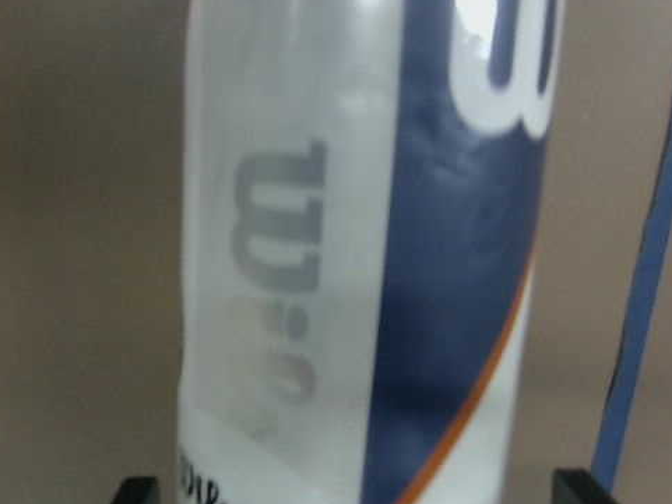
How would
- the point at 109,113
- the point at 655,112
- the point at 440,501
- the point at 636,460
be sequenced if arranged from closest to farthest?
1. the point at 440,501
2. the point at 109,113
3. the point at 655,112
4. the point at 636,460

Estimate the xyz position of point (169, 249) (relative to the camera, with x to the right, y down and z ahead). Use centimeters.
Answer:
(-4.7, -0.1, 18.2)

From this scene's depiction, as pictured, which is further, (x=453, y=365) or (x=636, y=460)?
(x=636, y=460)

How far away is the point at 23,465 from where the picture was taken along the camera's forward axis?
0.605 ft

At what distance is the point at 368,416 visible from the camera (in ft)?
0.402

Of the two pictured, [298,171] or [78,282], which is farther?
[78,282]

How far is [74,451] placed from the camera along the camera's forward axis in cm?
18.7

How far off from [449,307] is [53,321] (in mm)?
114

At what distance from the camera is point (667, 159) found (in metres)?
0.211

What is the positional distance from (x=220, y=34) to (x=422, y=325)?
65 millimetres

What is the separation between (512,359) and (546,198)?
0.254 ft

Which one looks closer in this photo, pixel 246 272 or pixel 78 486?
pixel 246 272

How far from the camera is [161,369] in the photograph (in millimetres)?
188

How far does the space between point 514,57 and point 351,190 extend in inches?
1.76

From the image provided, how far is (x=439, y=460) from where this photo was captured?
0.432 ft

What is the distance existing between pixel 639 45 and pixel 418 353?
135 millimetres

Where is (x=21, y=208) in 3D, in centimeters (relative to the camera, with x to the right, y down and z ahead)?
(-8.5, -1.2, 17.1)

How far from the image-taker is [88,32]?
16.6cm

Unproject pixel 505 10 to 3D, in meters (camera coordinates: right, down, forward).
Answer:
(0.032, -0.046, 0.126)

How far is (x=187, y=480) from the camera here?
12.9 centimetres

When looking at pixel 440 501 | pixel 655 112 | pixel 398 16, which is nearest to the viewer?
pixel 398 16

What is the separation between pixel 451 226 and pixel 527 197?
23mm

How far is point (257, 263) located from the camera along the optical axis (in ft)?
0.378
